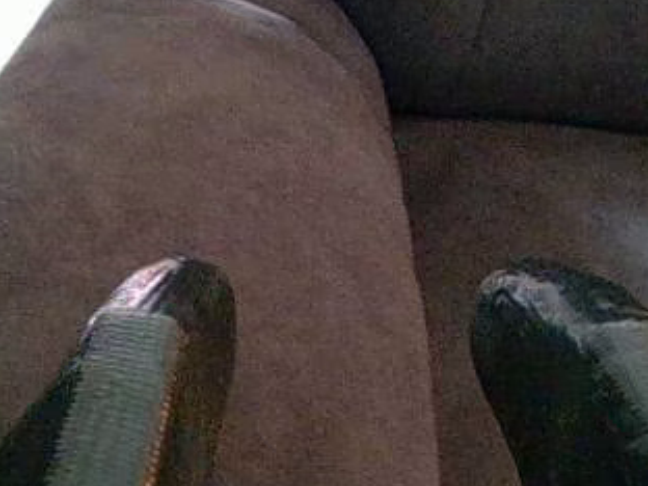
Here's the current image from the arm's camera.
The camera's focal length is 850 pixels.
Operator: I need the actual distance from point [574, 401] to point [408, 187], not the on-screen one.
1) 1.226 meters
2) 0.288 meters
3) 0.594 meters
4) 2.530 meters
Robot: 3)
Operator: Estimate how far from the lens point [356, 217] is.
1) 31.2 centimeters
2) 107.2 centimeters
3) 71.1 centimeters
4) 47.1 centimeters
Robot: 4)
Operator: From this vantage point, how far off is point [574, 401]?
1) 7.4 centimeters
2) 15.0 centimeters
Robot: 1)
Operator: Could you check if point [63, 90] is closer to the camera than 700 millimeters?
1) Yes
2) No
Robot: 1)
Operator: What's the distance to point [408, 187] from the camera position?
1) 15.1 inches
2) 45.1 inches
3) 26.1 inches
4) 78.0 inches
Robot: 3)
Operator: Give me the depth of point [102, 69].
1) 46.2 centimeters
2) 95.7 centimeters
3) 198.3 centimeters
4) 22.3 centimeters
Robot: 1)
